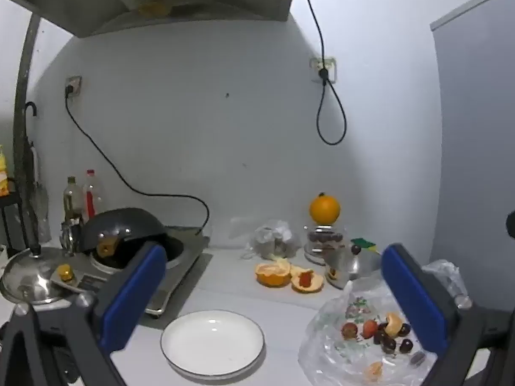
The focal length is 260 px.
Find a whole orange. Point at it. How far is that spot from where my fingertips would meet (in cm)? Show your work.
Where the fingertips would meet: at (271, 241), depth ≈ 13.1 cm
Whole orange: at (325, 208), depth ≈ 75.1 cm
Forward = object depth − fingertip depth = 75.1 − 13.1 = 62.0 cm
Right of the fingertips ≈ 15.9 cm
Down from the fingertips ≈ 6.9 cm
Total distance = √(forward² + right² + down²) = √(62.0² + 15.9² + 6.9²) = 64.4 cm
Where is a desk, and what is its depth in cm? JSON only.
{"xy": [231, 280], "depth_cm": 66.7}
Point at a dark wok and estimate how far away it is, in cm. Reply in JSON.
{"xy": [125, 232], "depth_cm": 59.5}
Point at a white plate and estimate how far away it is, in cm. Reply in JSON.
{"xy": [212, 342], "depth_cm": 40.1}
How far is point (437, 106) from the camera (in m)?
0.90
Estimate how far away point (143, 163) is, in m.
0.85
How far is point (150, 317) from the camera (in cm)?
45.8
